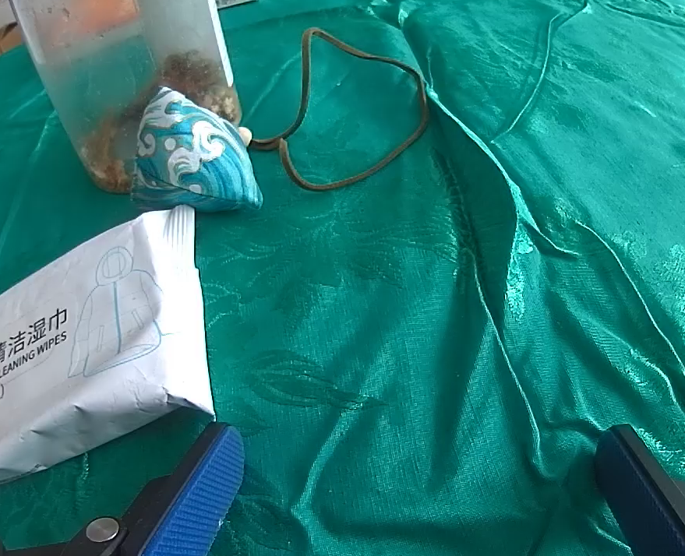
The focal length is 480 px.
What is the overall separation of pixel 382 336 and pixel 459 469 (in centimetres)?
4.3

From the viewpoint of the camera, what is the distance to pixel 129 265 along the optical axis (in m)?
0.137

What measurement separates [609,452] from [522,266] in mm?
63

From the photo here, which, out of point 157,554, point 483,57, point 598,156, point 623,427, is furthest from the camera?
point 483,57

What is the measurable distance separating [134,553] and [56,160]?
0.230 meters

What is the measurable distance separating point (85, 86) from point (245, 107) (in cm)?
8.4

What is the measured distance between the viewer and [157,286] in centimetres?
13.0

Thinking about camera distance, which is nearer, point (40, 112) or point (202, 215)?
point (202, 215)

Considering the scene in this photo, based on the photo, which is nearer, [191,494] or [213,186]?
[191,494]

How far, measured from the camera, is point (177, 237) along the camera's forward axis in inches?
5.90

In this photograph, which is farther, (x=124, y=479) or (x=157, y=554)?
(x=124, y=479)

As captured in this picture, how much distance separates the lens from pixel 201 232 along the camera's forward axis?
16.8 centimetres

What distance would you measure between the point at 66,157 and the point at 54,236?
65 millimetres

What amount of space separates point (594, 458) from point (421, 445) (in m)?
0.043

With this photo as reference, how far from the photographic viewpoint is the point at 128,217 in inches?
7.21

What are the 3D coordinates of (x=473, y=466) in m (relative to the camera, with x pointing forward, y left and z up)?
(0.103, -0.030, -0.044)

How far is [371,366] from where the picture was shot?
4.93 inches

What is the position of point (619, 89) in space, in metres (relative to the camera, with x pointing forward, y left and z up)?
(0.201, -0.137, 0.100)

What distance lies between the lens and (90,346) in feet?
0.392

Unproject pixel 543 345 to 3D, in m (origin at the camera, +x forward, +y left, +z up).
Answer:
(0.121, -0.054, -0.018)

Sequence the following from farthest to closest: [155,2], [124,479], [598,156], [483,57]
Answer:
[483,57], [598,156], [155,2], [124,479]

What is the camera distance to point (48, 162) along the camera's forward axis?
0.227 meters

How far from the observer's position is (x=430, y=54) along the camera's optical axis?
23.0cm
